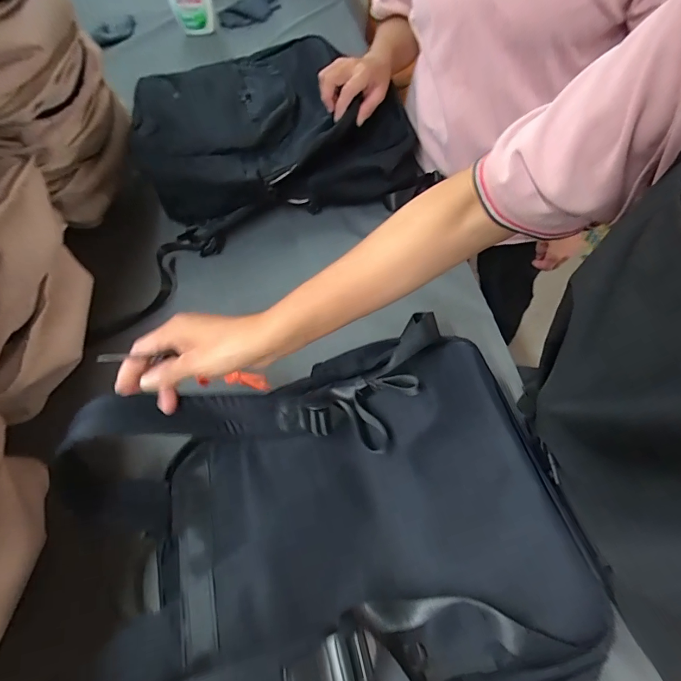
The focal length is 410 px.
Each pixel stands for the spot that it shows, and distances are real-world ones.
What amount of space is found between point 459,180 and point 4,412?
0.574 metres

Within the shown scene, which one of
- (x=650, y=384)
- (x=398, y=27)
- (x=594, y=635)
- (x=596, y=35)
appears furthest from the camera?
(x=398, y=27)

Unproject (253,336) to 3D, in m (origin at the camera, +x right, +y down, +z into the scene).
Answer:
(-0.069, -0.003, 0.324)

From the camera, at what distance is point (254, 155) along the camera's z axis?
618mm

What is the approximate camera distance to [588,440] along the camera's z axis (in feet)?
0.887

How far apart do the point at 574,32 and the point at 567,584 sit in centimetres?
62.1

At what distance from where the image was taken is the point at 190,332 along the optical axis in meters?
0.325

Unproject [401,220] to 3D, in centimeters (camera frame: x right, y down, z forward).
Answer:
(4.9, -9.7, 32.8)

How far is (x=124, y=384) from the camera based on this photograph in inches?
13.69

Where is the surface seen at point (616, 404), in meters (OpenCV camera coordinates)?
(0.153, 0.036, 0.226)

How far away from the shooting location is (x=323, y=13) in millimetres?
1095

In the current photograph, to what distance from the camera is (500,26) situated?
53.4 centimetres

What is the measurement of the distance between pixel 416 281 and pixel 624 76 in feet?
0.598

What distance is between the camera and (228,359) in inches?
12.66

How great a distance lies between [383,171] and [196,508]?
1.741ft

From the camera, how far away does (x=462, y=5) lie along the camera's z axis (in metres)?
0.523

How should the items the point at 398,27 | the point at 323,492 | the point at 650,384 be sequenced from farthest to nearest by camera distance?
the point at 398,27
the point at 323,492
the point at 650,384

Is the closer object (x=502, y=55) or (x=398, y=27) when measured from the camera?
(x=502, y=55)

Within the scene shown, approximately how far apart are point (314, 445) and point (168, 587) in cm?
18.0

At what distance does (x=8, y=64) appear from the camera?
0.502m

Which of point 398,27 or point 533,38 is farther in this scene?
point 398,27

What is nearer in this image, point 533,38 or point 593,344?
point 593,344

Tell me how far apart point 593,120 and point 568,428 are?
199mm
